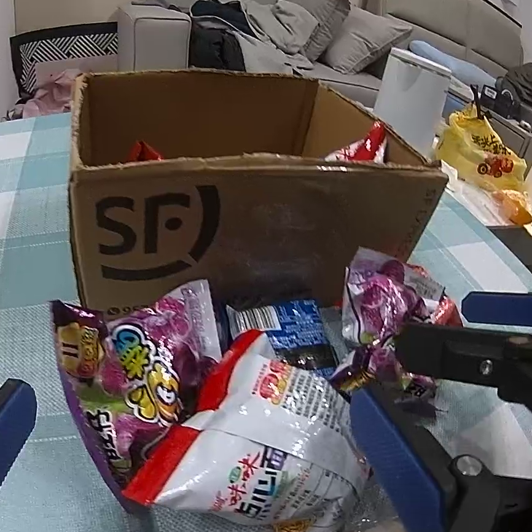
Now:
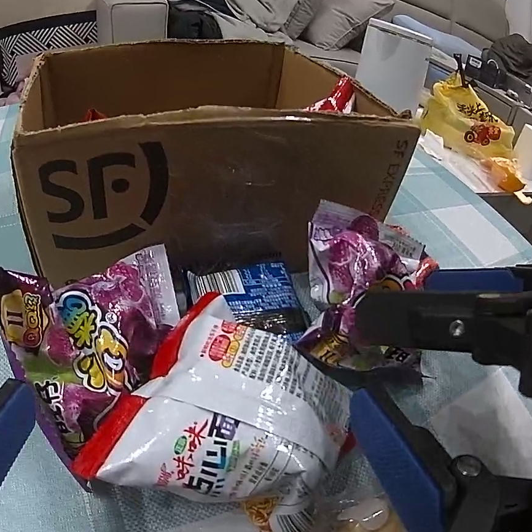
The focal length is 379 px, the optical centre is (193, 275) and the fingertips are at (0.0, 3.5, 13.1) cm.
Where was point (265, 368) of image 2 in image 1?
[309, 406]
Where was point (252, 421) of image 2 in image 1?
[297, 453]
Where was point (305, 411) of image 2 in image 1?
[341, 443]
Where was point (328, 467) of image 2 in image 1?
[359, 493]
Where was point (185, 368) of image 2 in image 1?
[237, 404]
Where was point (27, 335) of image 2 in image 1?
[82, 366]
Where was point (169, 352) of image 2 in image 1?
[216, 386]
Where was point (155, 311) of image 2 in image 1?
[198, 344]
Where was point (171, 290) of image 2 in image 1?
[213, 324]
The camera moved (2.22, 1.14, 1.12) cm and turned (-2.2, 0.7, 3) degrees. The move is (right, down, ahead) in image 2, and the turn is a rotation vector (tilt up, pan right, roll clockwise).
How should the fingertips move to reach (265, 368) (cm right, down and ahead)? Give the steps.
Match in image 1: (309, 406)
Lens distortion: too large to triangulate
Estimated depth: about 13.7 cm
Right of the camera: about 2.7 cm
Down from the camera: about 3.5 cm
Offset = (right, down, depth) - fingertips = (2.7, 3.5, 13.7) - (0.0, 3.5, 13.1) = (2.7, 0.0, 0.6) cm
Between the fingers? maybe
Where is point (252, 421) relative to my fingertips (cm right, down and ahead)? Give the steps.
Match in image 1: (297, 453)
Lens distortion: too large to triangulate
Estimated depth: about 12.3 cm
Right of the camera: about 2.1 cm
Down from the camera: about 5.1 cm
Offset = (right, down, depth) - fingertips = (2.1, 5.1, 12.3) - (0.0, 3.5, 13.1) = (2.1, 1.6, -0.8) cm
Between the fingers? maybe
